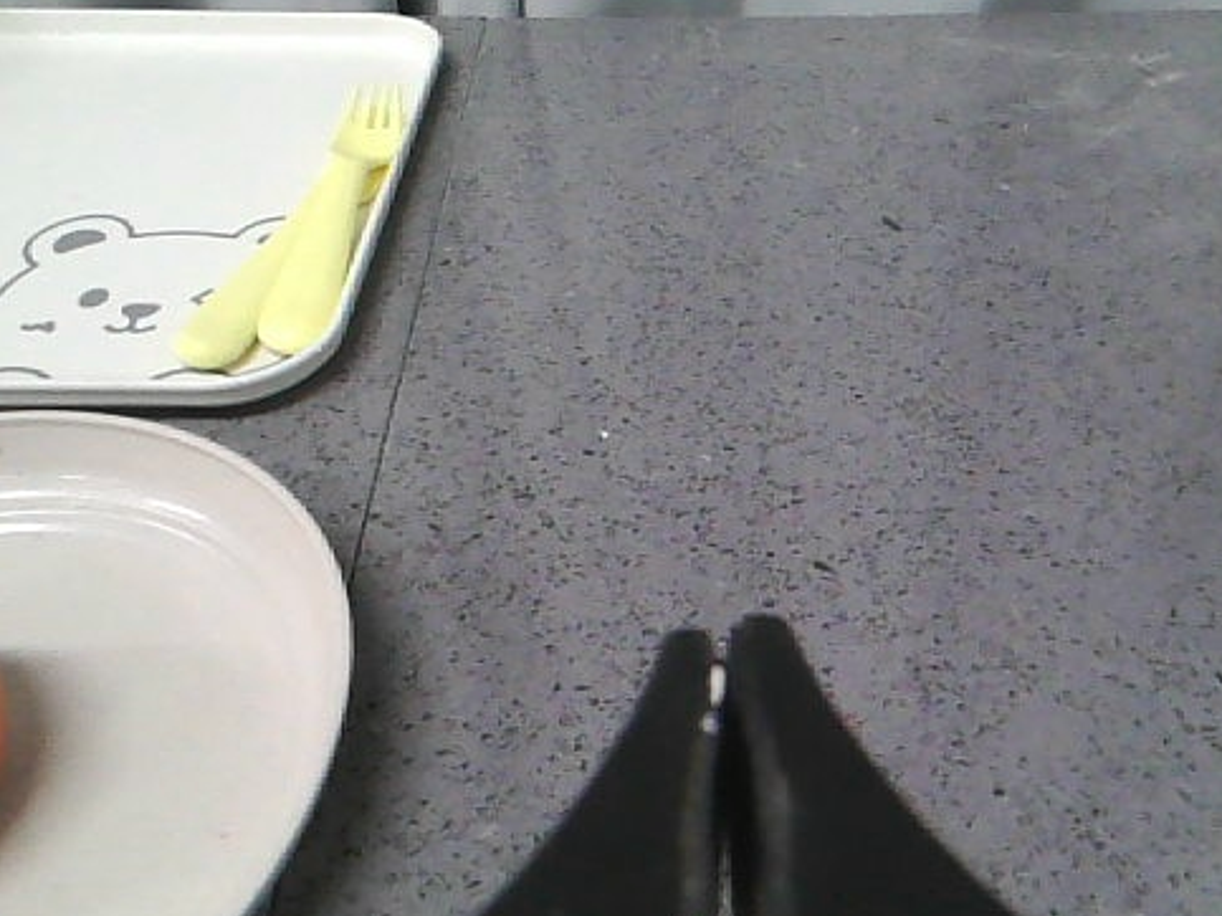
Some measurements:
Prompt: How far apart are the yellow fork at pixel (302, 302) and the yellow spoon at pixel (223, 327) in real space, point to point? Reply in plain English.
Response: The yellow fork at pixel (302, 302) and the yellow spoon at pixel (223, 327) are 2.5 cm apart.

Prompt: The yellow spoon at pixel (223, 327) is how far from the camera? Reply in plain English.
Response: From where the picture was taken, the yellow spoon at pixel (223, 327) is about 39.8 cm away.

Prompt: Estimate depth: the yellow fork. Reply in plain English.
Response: In camera coordinates, the yellow fork has a depth of 40.6 cm.

